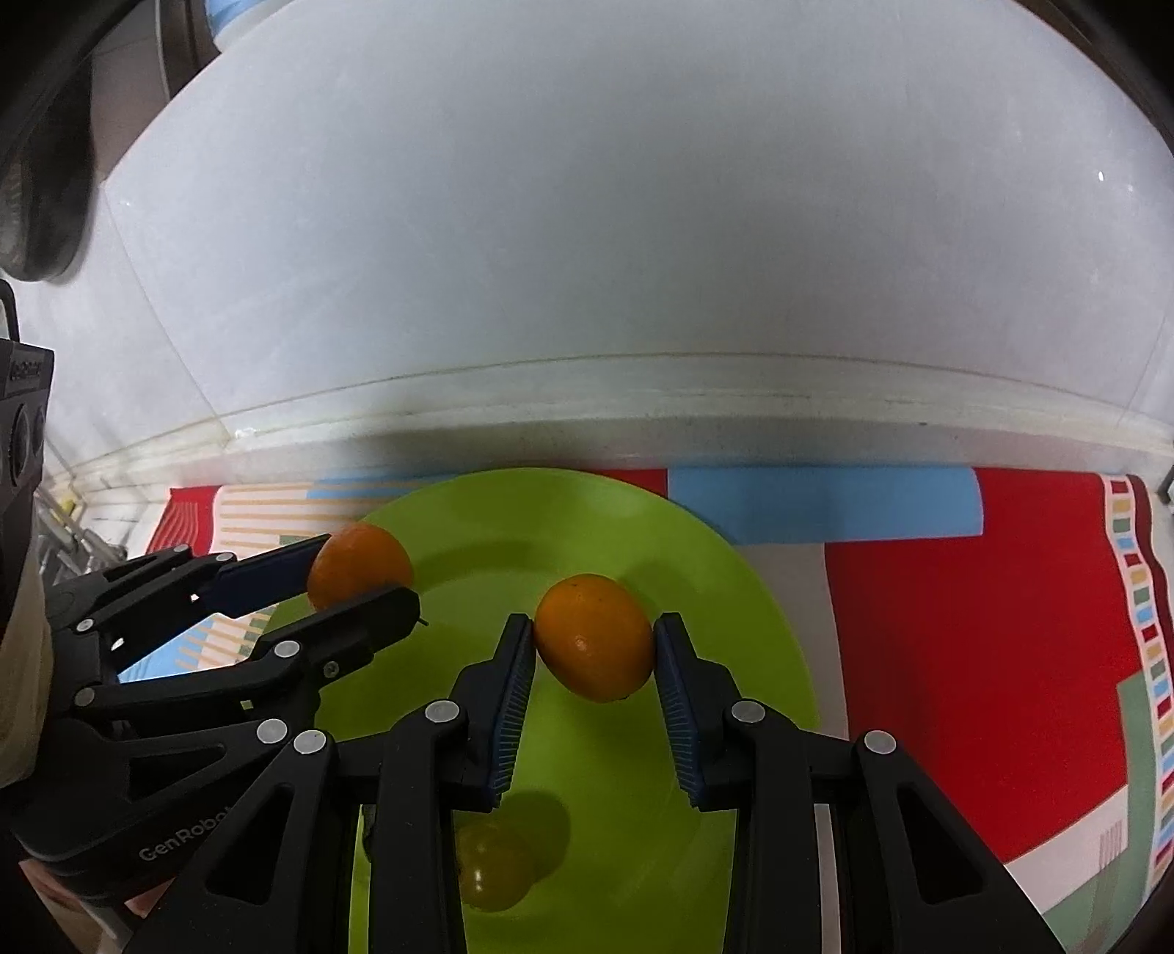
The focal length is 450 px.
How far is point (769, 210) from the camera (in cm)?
11.8
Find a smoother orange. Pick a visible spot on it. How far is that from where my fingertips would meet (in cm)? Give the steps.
Where the fingertips would meet: at (597, 629), depth ≈ 12.9 cm
Smoother orange: at (593, 634), depth ≈ 10.7 cm
Forward = object depth - fingertip depth = 10.7 - 12.9 = -2.2 cm
Right of the fingertips ≈ -0.1 cm
Down from the fingertips ≈ -0.5 cm
Straight-line distance = sqrt(forward^2 + right^2 + down^2) = sqrt((-2.2)^2 + (-0.1)^2 + (-0.5)^2) = 2.3 cm
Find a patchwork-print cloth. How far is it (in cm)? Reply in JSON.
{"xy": [943, 630], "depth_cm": 13.6}
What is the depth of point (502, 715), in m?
0.079
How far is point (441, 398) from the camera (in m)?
0.192
